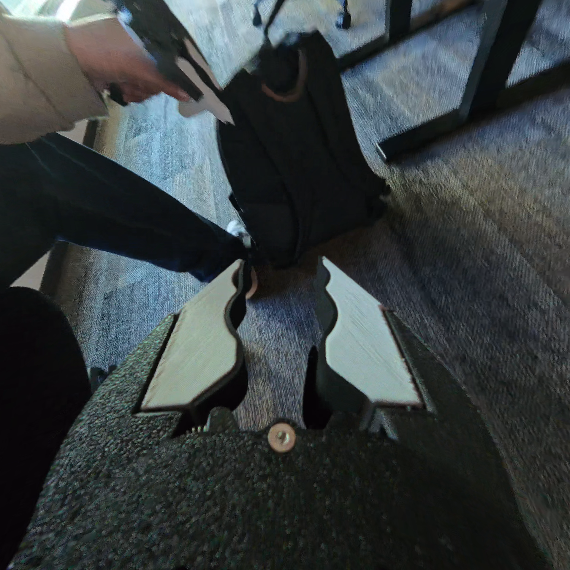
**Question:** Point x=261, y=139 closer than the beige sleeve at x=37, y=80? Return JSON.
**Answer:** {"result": false}

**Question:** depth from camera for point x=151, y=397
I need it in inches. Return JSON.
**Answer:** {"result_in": 2.5}

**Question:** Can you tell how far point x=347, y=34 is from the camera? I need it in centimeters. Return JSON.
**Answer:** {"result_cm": 111.1}

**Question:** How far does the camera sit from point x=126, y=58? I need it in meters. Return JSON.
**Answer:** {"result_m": 0.274}

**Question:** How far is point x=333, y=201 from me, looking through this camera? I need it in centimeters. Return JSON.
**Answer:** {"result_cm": 55.2}

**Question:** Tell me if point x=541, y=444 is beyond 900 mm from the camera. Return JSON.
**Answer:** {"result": false}

